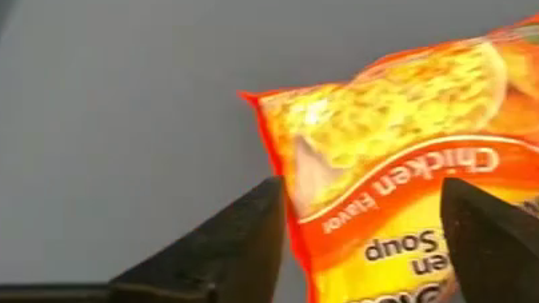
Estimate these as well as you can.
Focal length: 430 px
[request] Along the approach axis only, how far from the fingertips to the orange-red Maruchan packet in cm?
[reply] 6.8 cm
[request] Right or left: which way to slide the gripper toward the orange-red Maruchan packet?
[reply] right
